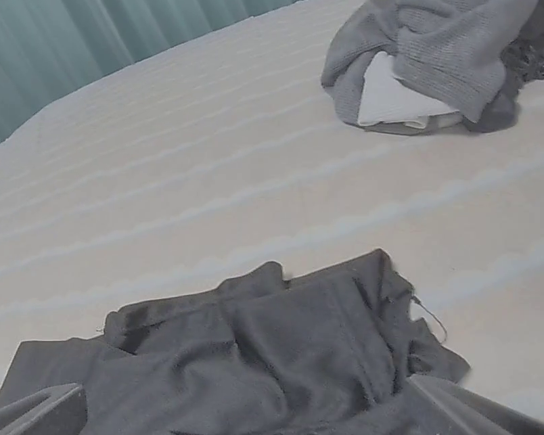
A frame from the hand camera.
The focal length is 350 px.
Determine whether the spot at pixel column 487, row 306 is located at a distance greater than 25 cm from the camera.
No.
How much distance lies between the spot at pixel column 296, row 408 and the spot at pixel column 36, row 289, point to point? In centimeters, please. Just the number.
31.1
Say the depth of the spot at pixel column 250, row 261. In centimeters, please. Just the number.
26.3
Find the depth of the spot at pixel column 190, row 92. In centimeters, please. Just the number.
63.2
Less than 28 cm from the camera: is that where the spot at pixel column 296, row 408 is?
Yes.
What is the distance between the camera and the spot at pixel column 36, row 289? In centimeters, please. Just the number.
32.2
